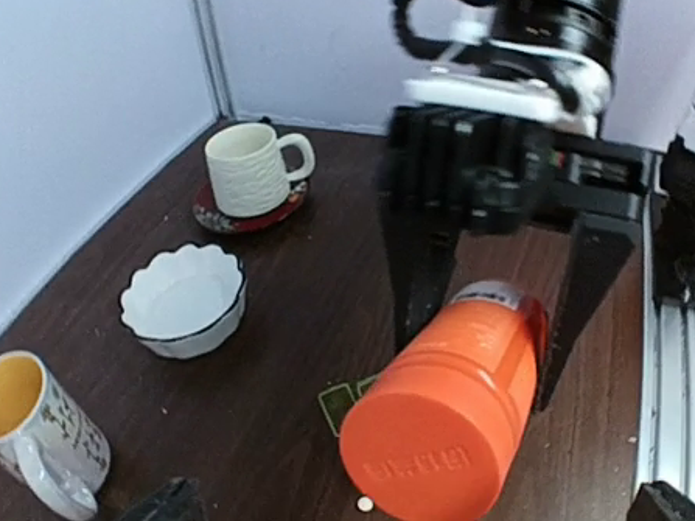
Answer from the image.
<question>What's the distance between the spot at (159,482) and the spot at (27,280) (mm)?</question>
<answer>379 millimeters.</answer>
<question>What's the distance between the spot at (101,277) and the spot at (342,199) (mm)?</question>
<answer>327 millimeters.</answer>
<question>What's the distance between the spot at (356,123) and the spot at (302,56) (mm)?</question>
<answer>147 millimeters.</answer>
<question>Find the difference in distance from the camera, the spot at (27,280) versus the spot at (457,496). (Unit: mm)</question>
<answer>483 millimeters.</answer>
